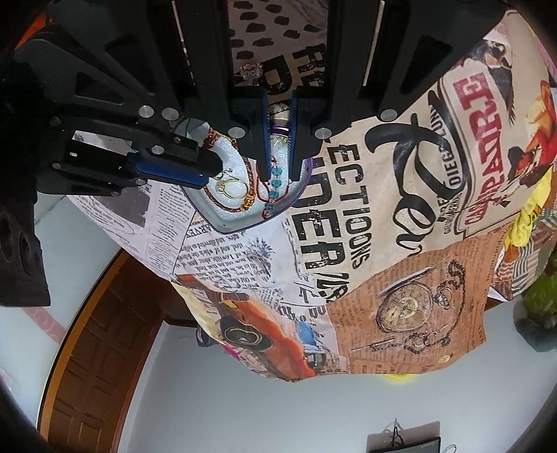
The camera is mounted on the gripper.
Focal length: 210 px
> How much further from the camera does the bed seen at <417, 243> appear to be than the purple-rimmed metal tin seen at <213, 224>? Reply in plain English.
The depth of the bed seen at <417, 243> exceeds that of the purple-rimmed metal tin seen at <213, 224> by 0.041 meters.
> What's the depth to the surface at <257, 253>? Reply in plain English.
Looking through the camera, the surface at <257, 253> is about 0.224 meters away.
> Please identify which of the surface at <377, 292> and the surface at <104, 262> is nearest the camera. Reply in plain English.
Weighing the surface at <377, 292> against the surface at <104, 262> for camera distance, the nearer is the surface at <377, 292>.
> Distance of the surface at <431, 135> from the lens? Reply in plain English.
The depth of the surface at <431, 135> is 0.134 meters.
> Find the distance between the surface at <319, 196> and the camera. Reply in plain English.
From the lens, the surface at <319, 196> is about 0.174 meters away.
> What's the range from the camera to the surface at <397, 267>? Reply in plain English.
The camera sees the surface at <397, 267> at a depth of 0.316 meters.
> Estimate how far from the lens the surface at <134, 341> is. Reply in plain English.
From the lens, the surface at <134, 341> is about 1.388 meters away.
